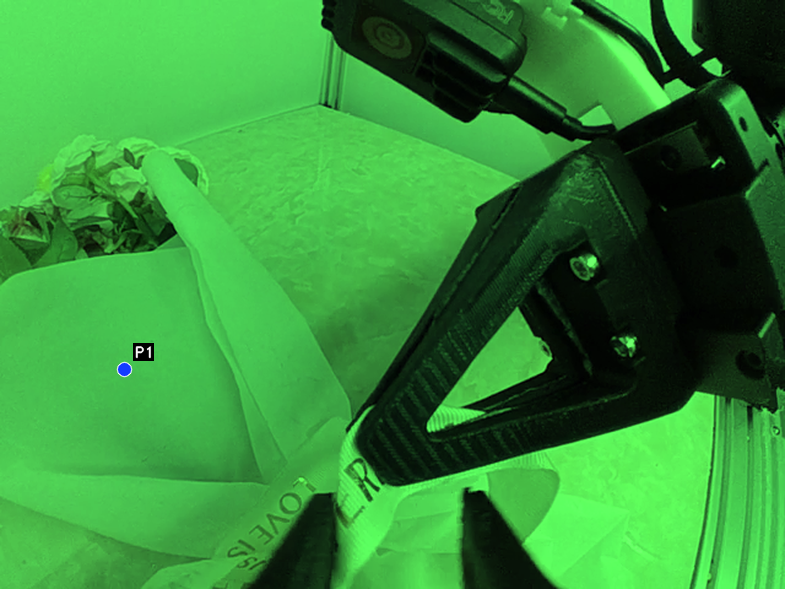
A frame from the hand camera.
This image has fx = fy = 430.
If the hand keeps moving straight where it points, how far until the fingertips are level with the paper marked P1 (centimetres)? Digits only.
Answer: 9.8
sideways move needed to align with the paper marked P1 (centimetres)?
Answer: 14.3 to the left
